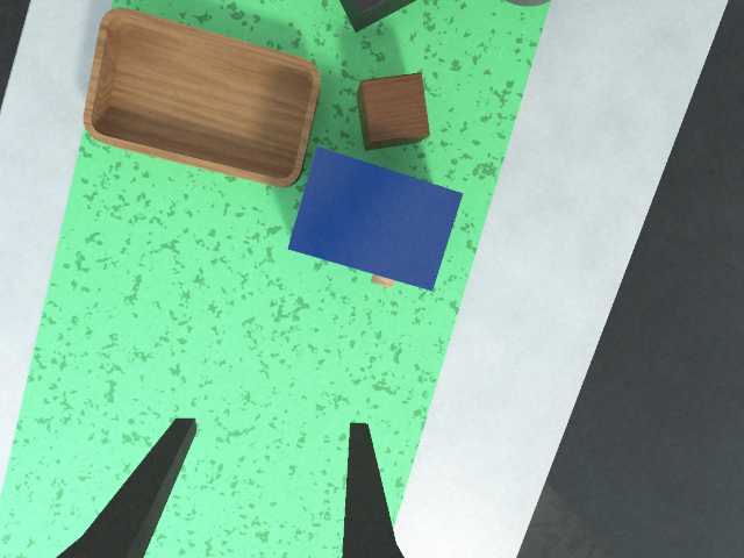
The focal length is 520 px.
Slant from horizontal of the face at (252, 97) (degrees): 0
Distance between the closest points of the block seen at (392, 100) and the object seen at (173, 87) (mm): 30
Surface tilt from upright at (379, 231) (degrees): 90
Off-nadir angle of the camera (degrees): 10
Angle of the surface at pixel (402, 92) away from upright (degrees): 90
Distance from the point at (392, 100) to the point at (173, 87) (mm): 175
